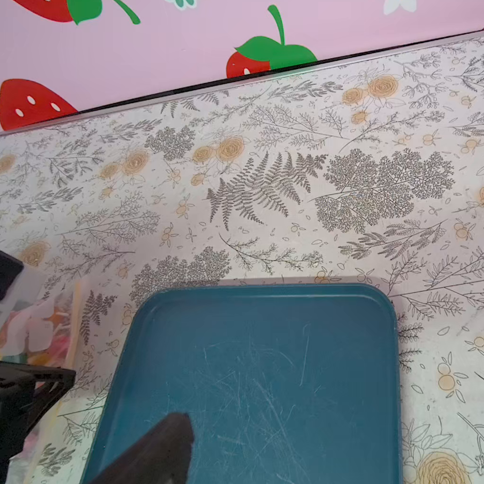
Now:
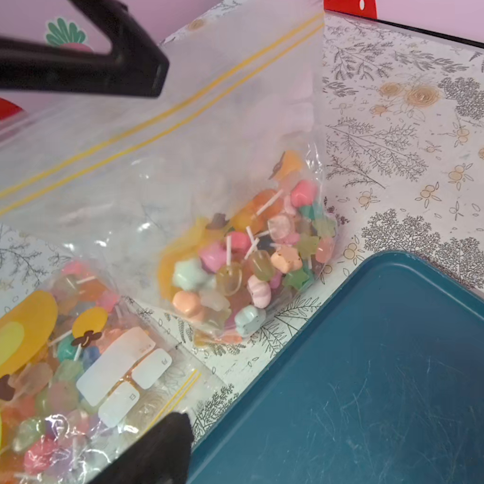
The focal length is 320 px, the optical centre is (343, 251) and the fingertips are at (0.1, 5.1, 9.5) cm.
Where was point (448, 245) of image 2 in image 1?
[193, 263]
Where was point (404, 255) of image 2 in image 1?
[164, 292]
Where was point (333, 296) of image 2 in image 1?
[120, 360]
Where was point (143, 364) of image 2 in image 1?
out of view
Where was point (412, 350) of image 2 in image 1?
[192, 351]
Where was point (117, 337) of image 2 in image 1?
out of view
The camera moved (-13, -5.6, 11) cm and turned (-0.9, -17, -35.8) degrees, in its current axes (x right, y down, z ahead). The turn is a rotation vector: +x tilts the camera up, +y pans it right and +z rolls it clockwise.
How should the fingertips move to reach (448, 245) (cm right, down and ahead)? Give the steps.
In image 1: (193, 263)
Lens distortion: small
Corrected for the turn = (193, 263) rotated by (0.9, 17, 35.8) degrees = (312, 202)
Parallax in x = 312 − 448 = -136 px
Pixels from centre = 312 − 343 = -31 px
Depth = (focal length × move right − pixels from centre × move ahead) / parallax = (320 × (-13) − (-31) × 11) / (-136) = (-4160 − (-341)) / (-136) = -3819 / (-136) = 28.1 cm
Right of the camera = (x − centre x) × depth / focal length = (448 − 343) × 28.1 / 320 = 9.2 cm
Down from the camera = (y − centre y) × depth / focal length = (245 − 251) × 28.1 / 320 = -0.5 cm
Offset = (right, down, depth) − fingertips = (9.2, -0.5, 28.1) − (0.1, 5.1, 9.5) = (9.1, -5.6, 18.6) cm
Would closing now pinch that exact spot? no
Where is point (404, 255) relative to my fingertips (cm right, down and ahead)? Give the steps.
In image 1: (164, 292)
Lens distortion: small
Corrected for the turn = (164, 292) rotated by (0.9, 17, 35.8) degrees = (278, 210)
Parallax in x = 278 − 404 = -126 px
Pixels from centre = 278 − 343 = -65 px
Depth = (focal length × move right − pixels from centre × move ahead) / parallax = (320 × (-13) − (-65) × 11) / (-126) = (-4160 − (-715)) / (-126) = -3445 / (-126) = 27.3 cm
Right of the camera = (x − centre x) × depth / focal length = (404 − 343) × 27.3 / 320 = 5.2 cm
Down from the camera = (y − centre y) × depth / focal length = (255 − 251) × 27.3 / 320 = 0.3 cm
Offset = (right, down, depth) − fingertips = (5.2, 0.3, 27.3) − (0.1, 5.1, 9.5) = (5.1, -4.8, 17.8) cm
Would closing now pinch that exact spot? no
